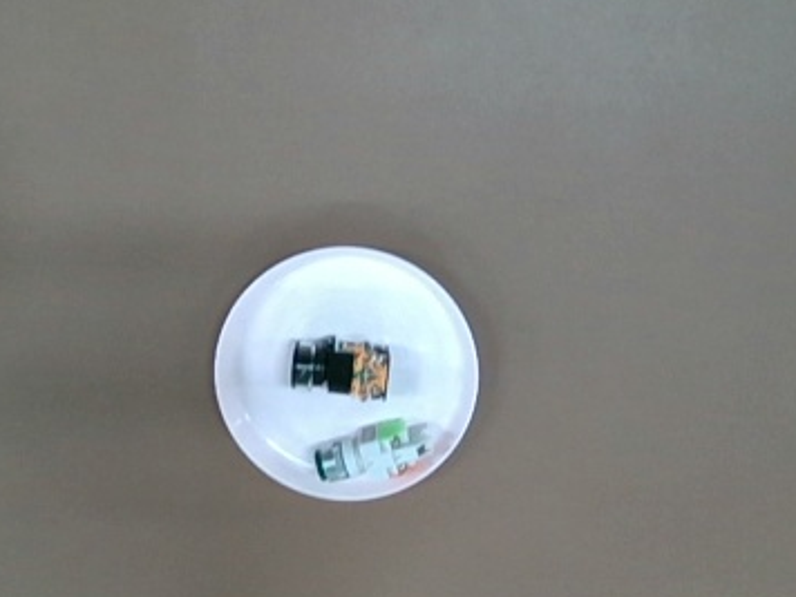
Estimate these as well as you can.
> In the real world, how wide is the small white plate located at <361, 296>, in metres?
0.184 metres
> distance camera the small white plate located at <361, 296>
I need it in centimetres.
60.1 centimetres
